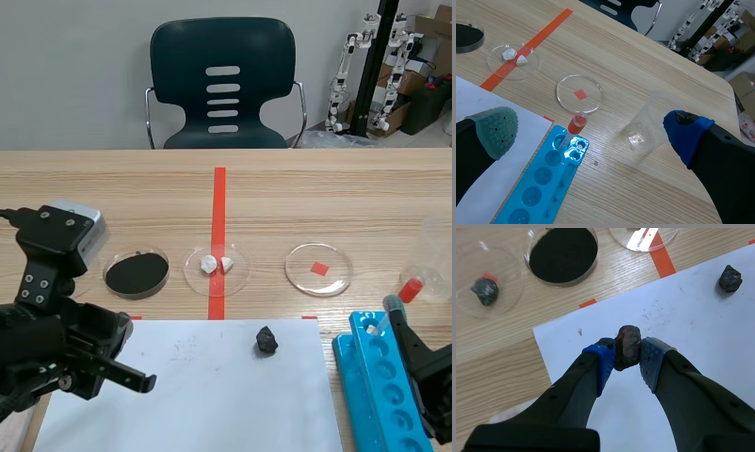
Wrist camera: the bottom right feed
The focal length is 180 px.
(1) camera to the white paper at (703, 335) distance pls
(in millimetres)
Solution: About 205mm.
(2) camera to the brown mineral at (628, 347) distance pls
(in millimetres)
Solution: About 147mm.
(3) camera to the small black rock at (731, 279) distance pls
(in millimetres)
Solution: About 193mm.
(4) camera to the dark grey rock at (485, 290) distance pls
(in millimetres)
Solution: About 196mm.
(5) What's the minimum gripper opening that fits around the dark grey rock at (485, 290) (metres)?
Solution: About 0.023m.
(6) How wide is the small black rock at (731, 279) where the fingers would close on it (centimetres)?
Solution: About 2.3cm.
